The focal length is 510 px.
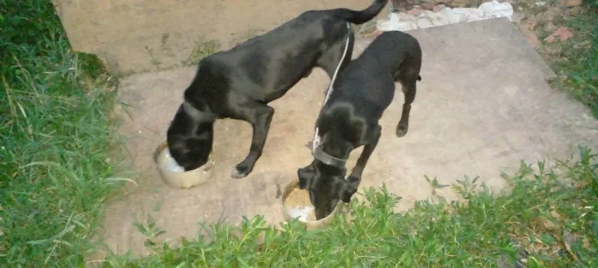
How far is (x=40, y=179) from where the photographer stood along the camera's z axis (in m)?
3.38

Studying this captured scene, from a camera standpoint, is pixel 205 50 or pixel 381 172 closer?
pixel 381 172

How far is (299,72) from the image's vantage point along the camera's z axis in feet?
11.1

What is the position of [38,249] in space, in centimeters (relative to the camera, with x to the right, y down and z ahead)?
(-150, 67, 293)

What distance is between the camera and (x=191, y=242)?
2908 millimetres

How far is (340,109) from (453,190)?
0.99 m

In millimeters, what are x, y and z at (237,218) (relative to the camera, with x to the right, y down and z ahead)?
(-393, 539, 3219)

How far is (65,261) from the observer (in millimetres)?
2934

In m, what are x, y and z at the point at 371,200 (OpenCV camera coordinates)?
(0.45, 0.42, 3.19)

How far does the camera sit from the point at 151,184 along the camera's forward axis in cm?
343

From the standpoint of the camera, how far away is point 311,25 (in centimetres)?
338

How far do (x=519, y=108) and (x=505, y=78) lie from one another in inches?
14.4

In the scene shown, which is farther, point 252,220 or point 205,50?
point 205,50

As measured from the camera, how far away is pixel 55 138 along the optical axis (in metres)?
3.52

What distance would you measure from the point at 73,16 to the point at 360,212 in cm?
267

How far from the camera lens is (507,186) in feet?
11.0

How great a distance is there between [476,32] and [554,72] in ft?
2.49

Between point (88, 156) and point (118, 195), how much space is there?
0.36 m

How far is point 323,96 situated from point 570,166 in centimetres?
182

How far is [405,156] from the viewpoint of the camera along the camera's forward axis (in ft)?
11.7

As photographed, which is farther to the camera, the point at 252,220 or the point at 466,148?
the point at 466,148

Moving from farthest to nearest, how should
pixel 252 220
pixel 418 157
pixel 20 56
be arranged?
pixel 20 56 > pixel 418 157 > pixel 252 220

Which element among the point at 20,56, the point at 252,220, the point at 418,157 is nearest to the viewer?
the point at 252,220
